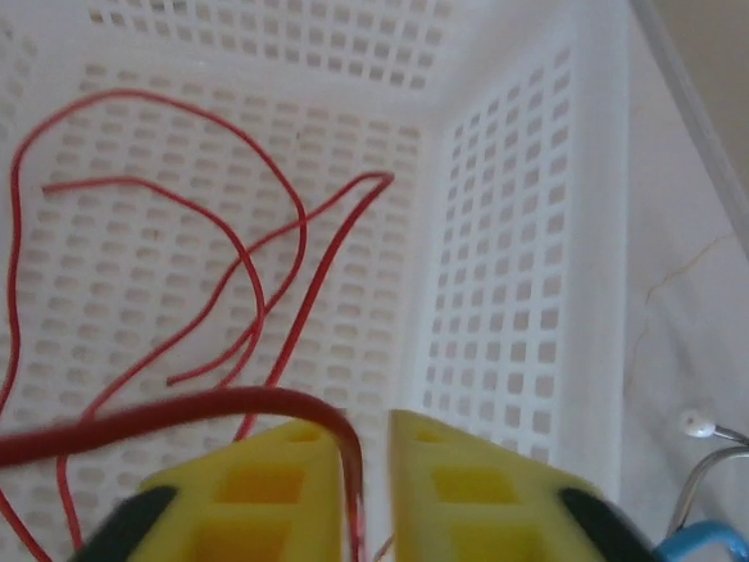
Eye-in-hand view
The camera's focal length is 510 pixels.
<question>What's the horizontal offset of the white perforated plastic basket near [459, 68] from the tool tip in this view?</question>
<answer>right: 42 millimeters</answer>
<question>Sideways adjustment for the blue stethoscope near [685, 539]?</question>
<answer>right: 135 millimeters</answer>
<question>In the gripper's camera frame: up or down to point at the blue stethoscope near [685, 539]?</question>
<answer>down</answer>
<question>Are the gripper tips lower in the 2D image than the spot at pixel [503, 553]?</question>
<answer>no</answer>
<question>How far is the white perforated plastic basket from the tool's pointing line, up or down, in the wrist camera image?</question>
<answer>up: 45 millimeters</answer>
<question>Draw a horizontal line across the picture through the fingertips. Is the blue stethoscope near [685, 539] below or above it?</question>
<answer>below</answer>
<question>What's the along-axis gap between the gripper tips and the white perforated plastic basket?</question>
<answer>roughly 174 millimeters</answer>
